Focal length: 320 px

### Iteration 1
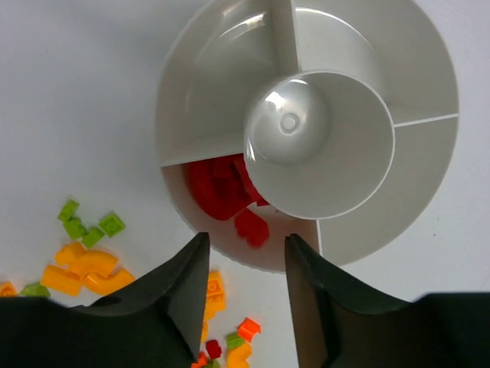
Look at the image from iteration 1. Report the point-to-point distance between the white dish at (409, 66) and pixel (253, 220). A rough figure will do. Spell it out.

Thirteen centimetres.


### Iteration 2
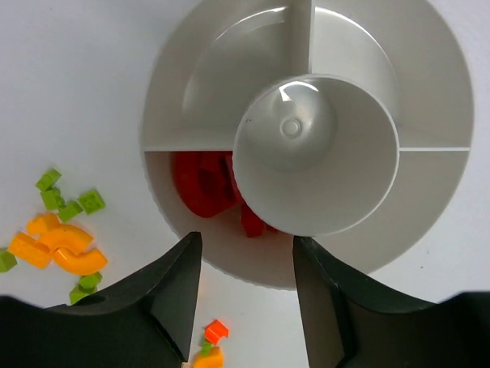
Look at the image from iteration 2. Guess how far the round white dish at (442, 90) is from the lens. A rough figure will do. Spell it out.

Fifteen centimetres.

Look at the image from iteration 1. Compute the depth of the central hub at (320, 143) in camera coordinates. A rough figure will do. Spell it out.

Twenty-two centimetres.

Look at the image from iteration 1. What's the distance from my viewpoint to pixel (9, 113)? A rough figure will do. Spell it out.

Twenty-four centimetres.

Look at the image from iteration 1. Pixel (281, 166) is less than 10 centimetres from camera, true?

No.

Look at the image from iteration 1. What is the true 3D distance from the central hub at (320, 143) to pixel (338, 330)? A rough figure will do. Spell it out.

Seventeen centimetres.

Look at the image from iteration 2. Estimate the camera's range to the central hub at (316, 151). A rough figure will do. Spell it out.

Twenty centimetres.

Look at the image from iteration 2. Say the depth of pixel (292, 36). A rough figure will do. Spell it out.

Nineteen centimetres.

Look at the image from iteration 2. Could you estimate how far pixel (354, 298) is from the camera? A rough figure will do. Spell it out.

Seven centimetres.

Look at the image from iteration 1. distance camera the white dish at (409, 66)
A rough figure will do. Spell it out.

Sixteen centimetres.

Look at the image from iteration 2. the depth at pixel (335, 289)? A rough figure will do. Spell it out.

Eight centimetres.

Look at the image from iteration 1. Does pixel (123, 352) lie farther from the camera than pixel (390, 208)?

No.

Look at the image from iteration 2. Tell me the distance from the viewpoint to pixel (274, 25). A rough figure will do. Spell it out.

Nineteen centimetres.

